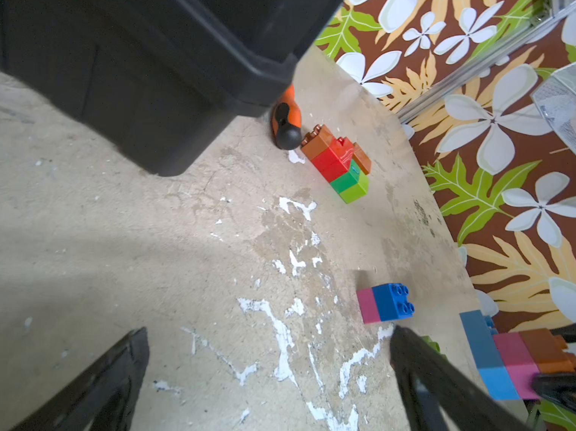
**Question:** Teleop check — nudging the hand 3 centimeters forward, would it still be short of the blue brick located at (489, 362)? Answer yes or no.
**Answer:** Yes.

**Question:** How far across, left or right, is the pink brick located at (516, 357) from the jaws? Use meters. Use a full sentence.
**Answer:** The lateral move that lines the hand up with the pink brick located at (516, 357) is 0.194 meters to the right.

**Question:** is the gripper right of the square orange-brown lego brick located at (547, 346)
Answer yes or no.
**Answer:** No.

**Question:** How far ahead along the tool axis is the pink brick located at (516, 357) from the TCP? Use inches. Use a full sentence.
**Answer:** The axial distance from the jaws to the pink brick located at (516, 357) is 2.6 inches.

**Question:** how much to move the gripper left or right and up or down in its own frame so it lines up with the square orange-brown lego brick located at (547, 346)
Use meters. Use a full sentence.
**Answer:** To line the gripper up with the square orange-brown lego brick located at (547, 346) in its own frame, it should move 0.213 meters to the right and 0.097 meters down.

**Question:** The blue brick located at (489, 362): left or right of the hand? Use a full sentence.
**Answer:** Relative to my fingers, the blue brick located at (489, 362) is on my right.

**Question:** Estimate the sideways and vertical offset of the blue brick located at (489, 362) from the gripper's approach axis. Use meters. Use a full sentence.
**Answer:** The in-plane displacement from the gripper axis to the blue brick located at (489, 362) amounts to 0.179 meters to the right and 0.120 meters down.

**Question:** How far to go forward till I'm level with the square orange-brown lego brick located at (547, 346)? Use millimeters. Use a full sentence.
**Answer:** For the fingertips to be even with the square orange-brown lego brick located at (547, 346), the arm must advance 66 millimeters.

